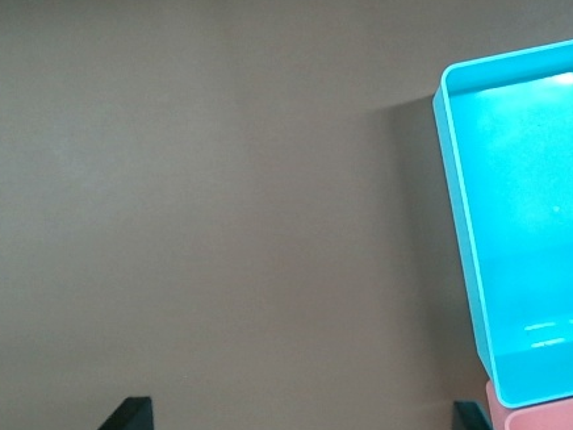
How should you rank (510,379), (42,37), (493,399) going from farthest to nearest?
(42,37) > (493,399) > (510,379)

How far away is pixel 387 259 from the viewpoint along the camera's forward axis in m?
0.553

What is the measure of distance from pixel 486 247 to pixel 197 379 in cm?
35.7

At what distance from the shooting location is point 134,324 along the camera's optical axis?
1.929 ft

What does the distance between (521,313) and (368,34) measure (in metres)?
0.349

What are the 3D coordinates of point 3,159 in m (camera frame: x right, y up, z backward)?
(-0.307, 0.060, -0.590)

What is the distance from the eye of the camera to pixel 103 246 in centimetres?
58.5

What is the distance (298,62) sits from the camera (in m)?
0.548

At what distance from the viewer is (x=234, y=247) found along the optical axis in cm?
57.0

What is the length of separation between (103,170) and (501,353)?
1.595ft

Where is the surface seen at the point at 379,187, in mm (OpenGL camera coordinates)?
(102, 30, -548)

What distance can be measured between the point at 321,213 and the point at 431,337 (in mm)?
186

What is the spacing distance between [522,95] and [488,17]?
9.0cm

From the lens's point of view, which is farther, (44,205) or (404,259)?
(44,205)

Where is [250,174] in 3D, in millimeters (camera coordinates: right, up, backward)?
(-38, 44, -562)

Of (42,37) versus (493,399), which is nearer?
(493,399)

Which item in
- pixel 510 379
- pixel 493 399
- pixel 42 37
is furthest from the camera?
pixel 42 37

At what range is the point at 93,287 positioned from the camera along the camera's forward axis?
59.0 cm

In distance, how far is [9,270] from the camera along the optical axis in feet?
1.963

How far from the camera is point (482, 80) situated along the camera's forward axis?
1.634 feet

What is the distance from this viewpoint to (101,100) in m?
0.573

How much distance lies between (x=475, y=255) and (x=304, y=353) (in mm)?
228
